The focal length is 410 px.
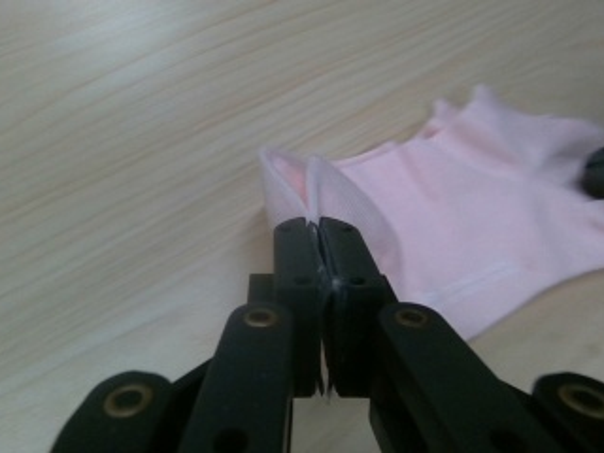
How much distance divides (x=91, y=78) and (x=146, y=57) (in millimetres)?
27

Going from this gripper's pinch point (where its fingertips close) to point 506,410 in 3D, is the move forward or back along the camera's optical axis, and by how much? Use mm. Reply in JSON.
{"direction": "back", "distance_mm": 59}

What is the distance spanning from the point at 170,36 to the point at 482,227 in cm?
17.1

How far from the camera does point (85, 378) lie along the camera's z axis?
0.130 m

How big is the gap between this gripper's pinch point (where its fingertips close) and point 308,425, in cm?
6.5

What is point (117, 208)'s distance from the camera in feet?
0.513

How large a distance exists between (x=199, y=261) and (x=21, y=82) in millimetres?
114

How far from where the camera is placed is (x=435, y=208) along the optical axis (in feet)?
0.596

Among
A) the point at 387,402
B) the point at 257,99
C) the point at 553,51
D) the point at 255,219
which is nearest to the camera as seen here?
the point at 387,402

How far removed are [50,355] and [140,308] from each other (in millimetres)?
32

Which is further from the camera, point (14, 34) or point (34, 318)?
point (14, 34)

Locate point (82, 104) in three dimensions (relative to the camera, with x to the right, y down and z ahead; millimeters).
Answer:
(-96, -53, 172)

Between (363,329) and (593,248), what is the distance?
0.521 feet

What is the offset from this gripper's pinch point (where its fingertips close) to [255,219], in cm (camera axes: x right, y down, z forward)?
(-2.1, -1.0, 5.3)

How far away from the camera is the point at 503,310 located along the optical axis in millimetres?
169

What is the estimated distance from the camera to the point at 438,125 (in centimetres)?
20.1

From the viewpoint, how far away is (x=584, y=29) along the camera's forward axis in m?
0.261

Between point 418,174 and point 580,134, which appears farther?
point 580,134

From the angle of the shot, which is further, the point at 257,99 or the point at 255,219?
the point at 257,99

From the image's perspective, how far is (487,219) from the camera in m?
0.184

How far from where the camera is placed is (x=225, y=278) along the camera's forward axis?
0.505 feet

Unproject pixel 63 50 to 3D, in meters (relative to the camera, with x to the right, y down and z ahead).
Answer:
(-0.111, -0.082, 0.182)

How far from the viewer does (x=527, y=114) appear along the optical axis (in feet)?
0.721

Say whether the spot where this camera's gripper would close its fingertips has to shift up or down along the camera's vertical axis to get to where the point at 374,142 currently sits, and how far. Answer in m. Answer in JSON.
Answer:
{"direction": "up", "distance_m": 0.047}

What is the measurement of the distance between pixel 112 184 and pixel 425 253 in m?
0.131

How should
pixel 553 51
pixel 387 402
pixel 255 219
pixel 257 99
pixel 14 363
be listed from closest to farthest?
pixel 387 402, pixel 14 363, pixel 255 219, pixel 257 99, pixel 553 51

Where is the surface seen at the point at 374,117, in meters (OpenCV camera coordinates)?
(0.035, -0.052, 0.200)
